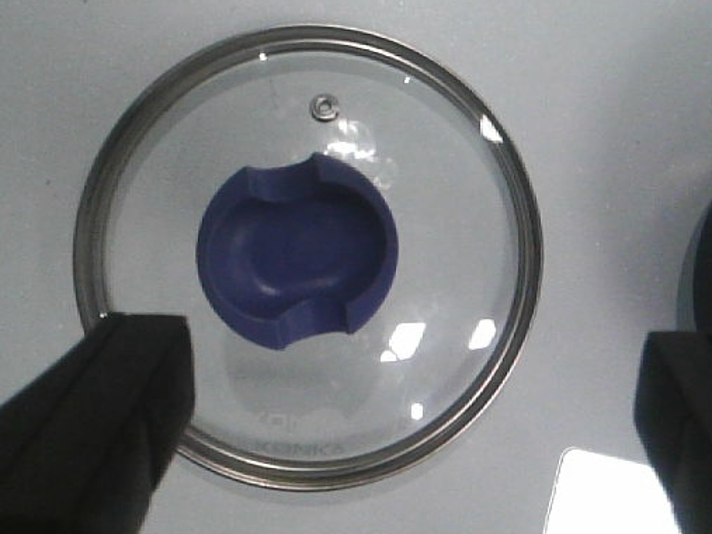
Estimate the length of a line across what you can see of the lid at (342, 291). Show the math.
Actual size: about 17.6 cm
Endpoints: (173, 69), (453, 435)
Size in the image = sqrt((453 - 173)^2 + (435 - 69)^2) = 461 px
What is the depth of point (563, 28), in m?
0.278
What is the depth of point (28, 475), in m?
0.070
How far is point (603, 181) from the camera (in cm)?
27.4
